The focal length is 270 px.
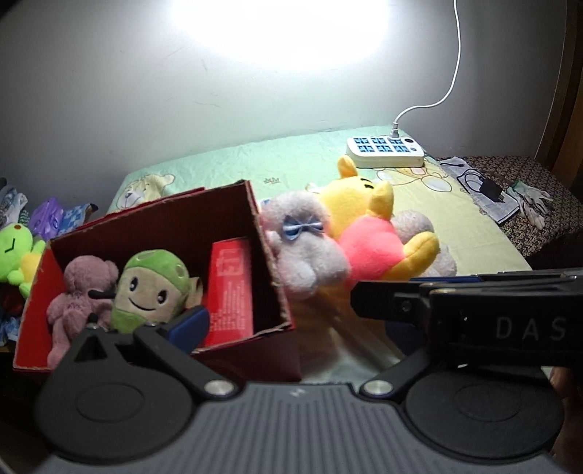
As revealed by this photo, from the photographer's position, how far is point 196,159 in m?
0.606

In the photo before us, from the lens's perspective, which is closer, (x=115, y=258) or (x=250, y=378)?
(x=250, y=378)

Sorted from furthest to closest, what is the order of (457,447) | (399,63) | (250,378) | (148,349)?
(399,63) > (250,378) > (148,349) > (457,447)

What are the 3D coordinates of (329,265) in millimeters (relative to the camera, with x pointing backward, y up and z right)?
(-238, -20, 26)

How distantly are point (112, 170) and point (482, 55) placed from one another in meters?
1.153

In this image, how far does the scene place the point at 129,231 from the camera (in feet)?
0.912

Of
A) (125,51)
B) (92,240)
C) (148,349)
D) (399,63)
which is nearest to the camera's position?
(148,349)

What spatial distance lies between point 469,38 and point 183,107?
2.732 ft

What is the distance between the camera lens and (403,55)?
21.69 inches

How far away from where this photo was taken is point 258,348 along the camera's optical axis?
6.96 inches

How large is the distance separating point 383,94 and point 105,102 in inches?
28.07

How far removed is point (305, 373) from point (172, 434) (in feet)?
0.807

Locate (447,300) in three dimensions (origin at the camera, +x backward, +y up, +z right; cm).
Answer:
(-7.4, -1.8, 4.6)

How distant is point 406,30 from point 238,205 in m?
0.639

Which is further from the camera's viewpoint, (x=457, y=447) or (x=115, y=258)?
(x=115, y=258)

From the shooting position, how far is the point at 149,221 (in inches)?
11.06

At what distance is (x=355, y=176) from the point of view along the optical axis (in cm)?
30.9

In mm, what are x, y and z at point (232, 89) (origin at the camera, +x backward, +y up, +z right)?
(-541, 353, -155)

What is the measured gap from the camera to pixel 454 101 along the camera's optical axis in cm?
67.0

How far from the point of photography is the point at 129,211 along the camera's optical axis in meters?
0.269

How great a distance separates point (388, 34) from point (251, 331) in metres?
0.710

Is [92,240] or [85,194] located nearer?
[92,240]

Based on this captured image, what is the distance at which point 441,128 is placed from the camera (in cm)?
73.5
